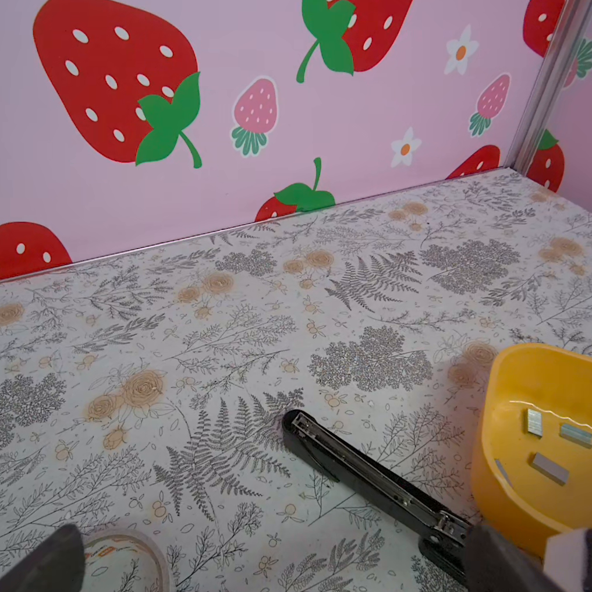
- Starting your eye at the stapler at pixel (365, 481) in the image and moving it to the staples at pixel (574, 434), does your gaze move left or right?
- Right
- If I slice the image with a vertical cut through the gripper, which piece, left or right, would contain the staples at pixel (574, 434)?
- Right
